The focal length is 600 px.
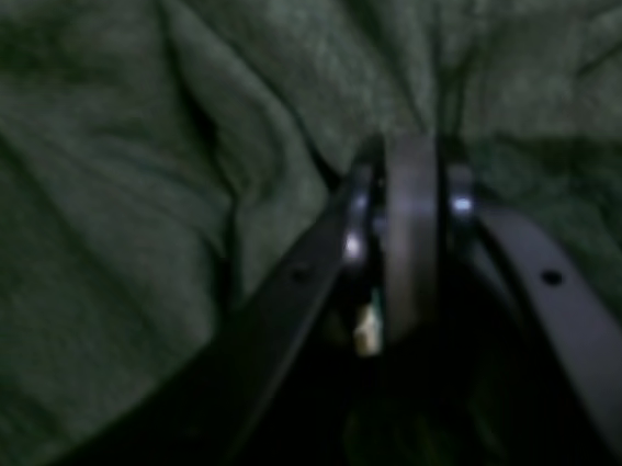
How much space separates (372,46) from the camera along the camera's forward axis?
12.9cm

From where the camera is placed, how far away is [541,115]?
0.114m

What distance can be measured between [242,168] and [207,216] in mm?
15

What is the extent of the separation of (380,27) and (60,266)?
0.108m

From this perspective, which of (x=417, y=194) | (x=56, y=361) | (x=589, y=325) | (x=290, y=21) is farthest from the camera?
(x=56, y=361)

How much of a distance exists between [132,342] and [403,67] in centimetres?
10.2

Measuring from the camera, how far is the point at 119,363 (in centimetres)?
17.3

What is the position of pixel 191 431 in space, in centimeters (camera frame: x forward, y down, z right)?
(6.2, 1.9, -1.1)

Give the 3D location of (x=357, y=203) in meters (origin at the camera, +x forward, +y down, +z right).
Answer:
(0.099, -0.005, 0.008)

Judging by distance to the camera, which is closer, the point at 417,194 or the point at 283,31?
the point at 417,194

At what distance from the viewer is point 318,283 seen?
3.27 inches

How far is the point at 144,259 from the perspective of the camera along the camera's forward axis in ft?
0.517

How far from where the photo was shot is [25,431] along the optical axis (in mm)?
192

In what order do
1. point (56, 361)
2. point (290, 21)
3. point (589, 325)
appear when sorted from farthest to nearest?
point (56, 361) → point (290, 21) → point (589, 325)

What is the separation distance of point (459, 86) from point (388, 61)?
16 millimetres

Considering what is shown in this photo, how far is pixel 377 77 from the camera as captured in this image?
0.413 ft

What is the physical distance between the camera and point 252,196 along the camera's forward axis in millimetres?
147

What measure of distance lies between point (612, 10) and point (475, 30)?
0.028 meters

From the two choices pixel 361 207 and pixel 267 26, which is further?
pixel 267 26

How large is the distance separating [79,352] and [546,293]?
140mm

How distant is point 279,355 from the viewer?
71mm

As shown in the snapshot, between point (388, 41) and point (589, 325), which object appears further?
point (388, 41)

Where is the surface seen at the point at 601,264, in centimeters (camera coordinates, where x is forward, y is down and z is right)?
(11.5, 0.7, 5.9)
